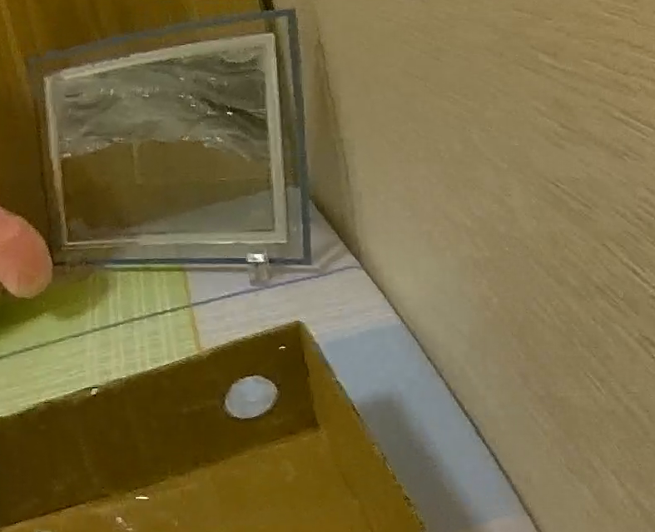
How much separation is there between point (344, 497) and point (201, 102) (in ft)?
0.908

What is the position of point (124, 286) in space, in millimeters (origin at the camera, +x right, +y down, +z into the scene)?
(-149, 13, 446)

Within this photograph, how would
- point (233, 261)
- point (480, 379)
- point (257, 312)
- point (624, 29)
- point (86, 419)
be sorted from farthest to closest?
point (233, 261)
point (257, 312)
point (480, 379)
point (86, 419)
point (624, 29)

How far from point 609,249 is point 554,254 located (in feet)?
0.103

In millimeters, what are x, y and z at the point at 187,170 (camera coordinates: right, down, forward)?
(-95, -69, 428)

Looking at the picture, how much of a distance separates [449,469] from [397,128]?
0.172m

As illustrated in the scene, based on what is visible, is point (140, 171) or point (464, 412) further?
point (140, 171)

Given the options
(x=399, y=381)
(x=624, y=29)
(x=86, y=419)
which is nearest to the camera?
(x=624, y=29)

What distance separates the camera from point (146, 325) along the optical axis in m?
0.401

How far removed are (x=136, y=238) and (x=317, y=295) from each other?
14.9cm

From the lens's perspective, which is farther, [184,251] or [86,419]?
[184,251]

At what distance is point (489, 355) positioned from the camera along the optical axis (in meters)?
0.274

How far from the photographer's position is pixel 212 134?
0.416m

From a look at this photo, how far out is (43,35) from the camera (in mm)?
438

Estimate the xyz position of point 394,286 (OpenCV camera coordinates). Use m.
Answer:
(0.042, 0.012, 0.390)

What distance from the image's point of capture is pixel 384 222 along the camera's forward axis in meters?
0.380

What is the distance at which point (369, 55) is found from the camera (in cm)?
32.5

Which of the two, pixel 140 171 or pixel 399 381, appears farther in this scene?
pixel 140 171

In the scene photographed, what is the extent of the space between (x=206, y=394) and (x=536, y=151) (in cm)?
17.3

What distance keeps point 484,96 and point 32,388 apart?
314mm

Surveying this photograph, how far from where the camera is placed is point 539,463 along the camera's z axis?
0.241 m

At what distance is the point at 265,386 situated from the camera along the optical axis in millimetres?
281

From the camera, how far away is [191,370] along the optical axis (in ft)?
0.870
